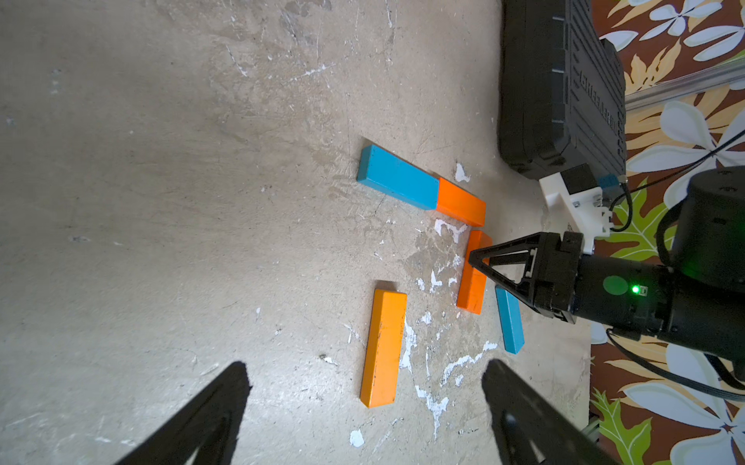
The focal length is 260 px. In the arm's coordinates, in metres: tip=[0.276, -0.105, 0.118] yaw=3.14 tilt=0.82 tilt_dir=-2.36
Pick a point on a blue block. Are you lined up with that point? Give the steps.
Blue block: pixel (386, 173)
Going straight down, the gripper lands at: (276, 316)
Gap right in the image ≈ 0.087 m
Gap up in the image ≈ 0.104 m
Image right, in the arm's axes = (cos(yaw), sin(yaw)) = (cos(3.14), sin(3.14)) = (-1.000, 0.002)
Image up, in the arm's axes = (-sin(yaw), cos(yaw)) = (-0.002, -1.000)
Move = gap right · image right + gap up · image up = 0.087 · (-1.000, 0.002) + 0.104 · (-0.002, -1.000) = (-0.087, -0.104) m
Goal = tip + move = (0.276, -0.105) + (-0.087, -0.104) = (0.189, -0.209) m
Length of the move = √((-0.087)² + (-0.104)²) = 0.136 m
Lined up (within 0.02 m)? 0.136 ≥ 0.02, so no
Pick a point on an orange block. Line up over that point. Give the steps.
Orange block: pixel (389, 302)
Going straight down, the gripper lands at: (276, 316)
Gap right in the image ≈ 0.091 m
Gap up in the image ≈ -0.001 m
Image right, in the arm's axes = (cos(yaw), sin(yaw)) = (cos(3.14), sin(3.14)) = (-1.000, 0.002)
Image up, in the arm's axes = (-sin(yaw), cos(yaw)) = (-0.002, -1.000)
Move = gap right · image right + gap up · image up = 0.091 · (-1.000, 0.002) + (-0.001) · (-0.002, -1.000) = (-0.091, 0.001) m
Goal = tip + move = (0.276, -0.105) + (-0.091, 0.001) = (0.185, -0.104) m
Length of the move = √((-0.091)² + 0.001²) = 0.091 m
Lined up already (within 0.02 m)? 0.091 ≥ 0.02, so no
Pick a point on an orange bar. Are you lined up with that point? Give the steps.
Orange bar: pixel (474, 278)
Going straight down, the gripper lands at: (276, 316)
Gap right in the image ≈ 0.221 m
Gap up in the image ≈ 0.009 m
Image right, in the arm's axes = (cos(yaw), sin(yaw)) = (cos(3.14), sin(3.14)) = (-1.000, 0.002)
Image up, in the arm's axes = (-sin(yaw), cos(yaw)) = (-0.002, -1.000)
Move = gap right · image right + gap up · image up = 0.221 · (-1.000, 0.002) + 0.009 · (-0.002, -1.000) = (-0.221, -0.009) m
Goal = tip + move = (0.276, -0.105) + (-0.221, -0.009) = (0.055, -0.114) m
Length of the move = √((-0.221)² + (-0.009)²) = 0.221 m
Lined up (within 0.02 m)? 0.221 ≥ 0.02, so no
